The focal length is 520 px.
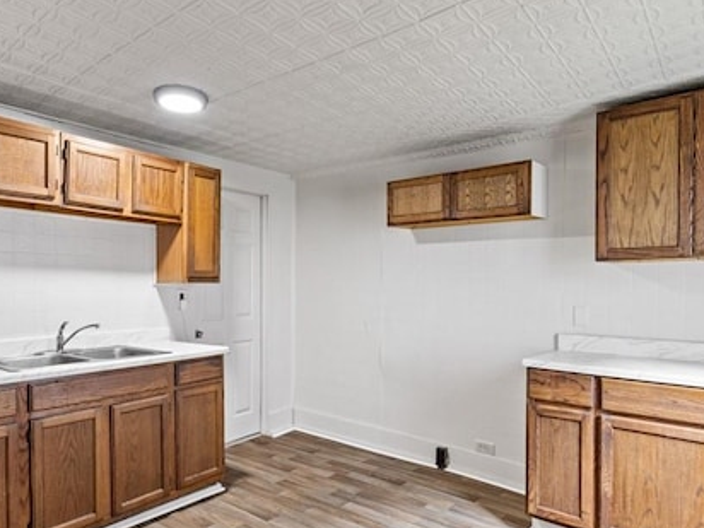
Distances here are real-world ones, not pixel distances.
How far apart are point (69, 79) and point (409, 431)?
11.1 feet

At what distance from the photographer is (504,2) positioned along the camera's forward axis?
6.68ft

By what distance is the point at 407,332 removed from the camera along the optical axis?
14.0ft

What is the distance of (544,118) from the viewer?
342 centimetres

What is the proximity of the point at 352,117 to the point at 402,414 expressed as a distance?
7.68 ft

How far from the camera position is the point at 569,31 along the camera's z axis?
2.30 m

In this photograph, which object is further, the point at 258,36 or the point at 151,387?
the point at 151,387

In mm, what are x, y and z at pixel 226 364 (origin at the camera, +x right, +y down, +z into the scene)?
(-1069, 853, 4277)

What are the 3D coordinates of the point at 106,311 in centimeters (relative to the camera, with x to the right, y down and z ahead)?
(-164, 32, 329)

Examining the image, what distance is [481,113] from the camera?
10.8ft

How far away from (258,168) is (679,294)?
122 inches

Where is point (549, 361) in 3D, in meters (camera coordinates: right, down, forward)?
(1.05, 0.54, 3.03)

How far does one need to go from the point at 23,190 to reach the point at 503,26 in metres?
2.38

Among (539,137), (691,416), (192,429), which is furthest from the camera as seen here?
(539,137)

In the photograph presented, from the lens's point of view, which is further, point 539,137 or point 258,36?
point 539,137

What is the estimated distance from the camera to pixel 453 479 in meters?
3.77

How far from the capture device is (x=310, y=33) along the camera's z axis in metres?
2.17

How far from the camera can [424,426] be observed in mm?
4114

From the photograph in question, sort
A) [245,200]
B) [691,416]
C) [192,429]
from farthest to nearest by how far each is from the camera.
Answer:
[245,200], [192,429], [691,416]

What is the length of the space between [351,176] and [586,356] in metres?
2.32

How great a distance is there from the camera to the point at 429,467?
3997 mm

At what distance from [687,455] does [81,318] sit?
3335mm

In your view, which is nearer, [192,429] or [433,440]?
[192,429]
